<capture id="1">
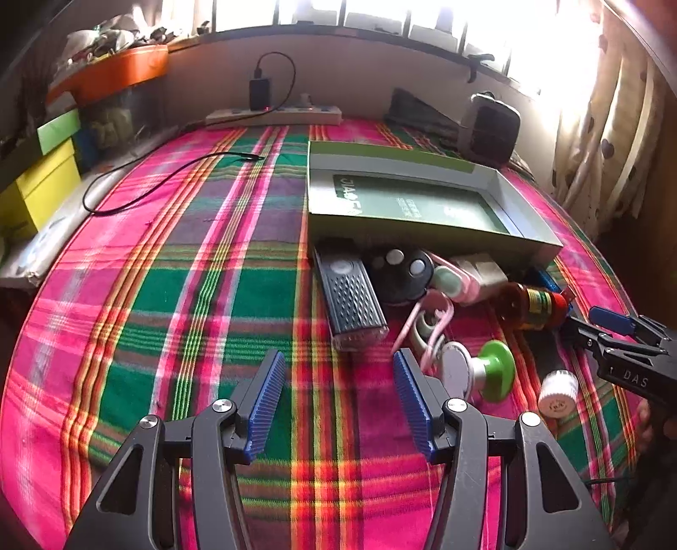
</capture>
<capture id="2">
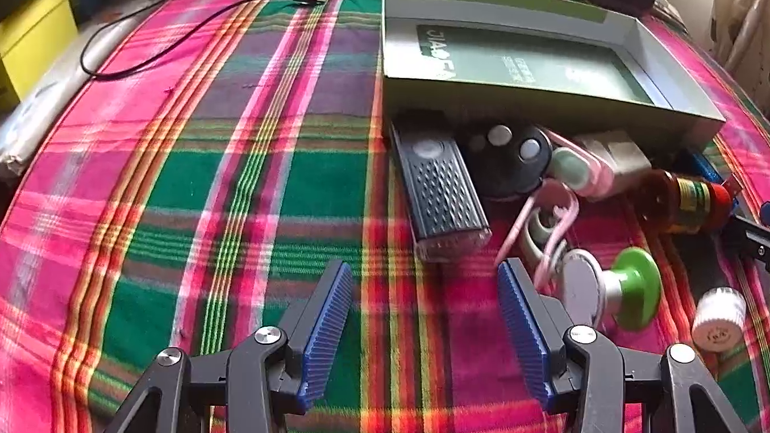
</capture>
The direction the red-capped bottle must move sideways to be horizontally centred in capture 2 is left.
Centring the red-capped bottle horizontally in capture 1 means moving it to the left.
